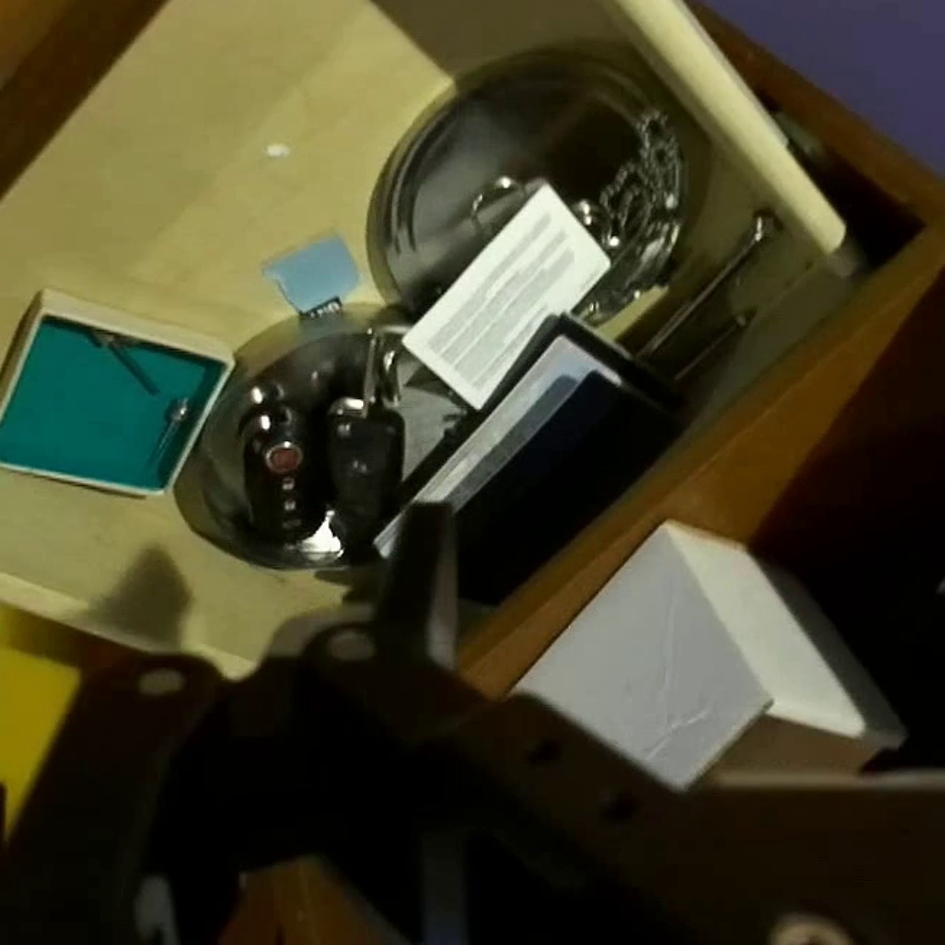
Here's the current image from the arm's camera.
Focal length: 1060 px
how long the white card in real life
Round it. 8 centimetres
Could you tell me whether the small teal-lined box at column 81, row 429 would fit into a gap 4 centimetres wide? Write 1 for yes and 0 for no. 0
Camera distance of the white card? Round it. 43 centimetres
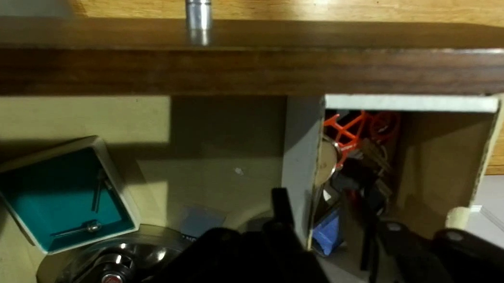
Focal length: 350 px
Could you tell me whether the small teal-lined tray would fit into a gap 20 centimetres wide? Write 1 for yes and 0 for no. 1
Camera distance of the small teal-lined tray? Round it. 24 centimetres
